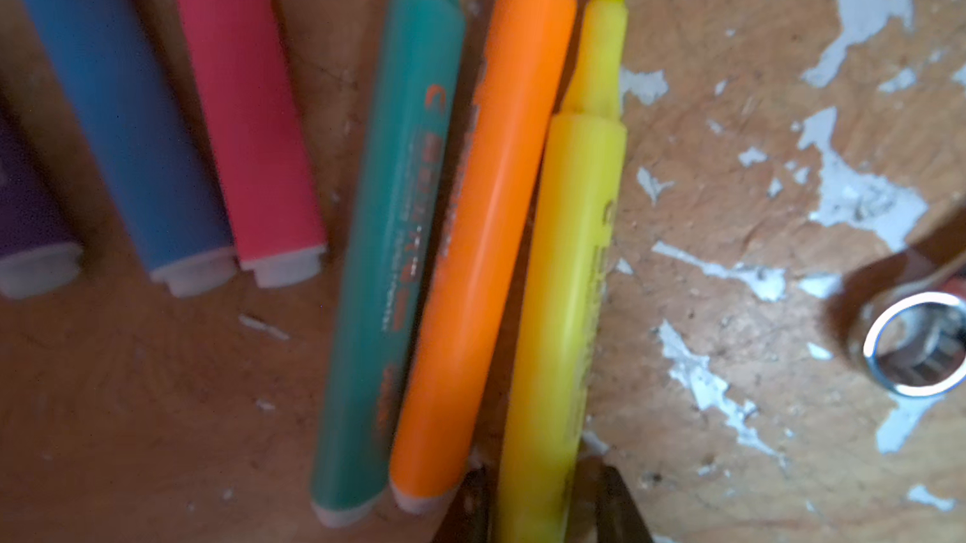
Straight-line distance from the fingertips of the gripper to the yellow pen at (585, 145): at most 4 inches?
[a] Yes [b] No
a
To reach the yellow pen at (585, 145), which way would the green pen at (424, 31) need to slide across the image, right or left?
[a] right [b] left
a
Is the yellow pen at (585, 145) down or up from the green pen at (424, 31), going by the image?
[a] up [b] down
b
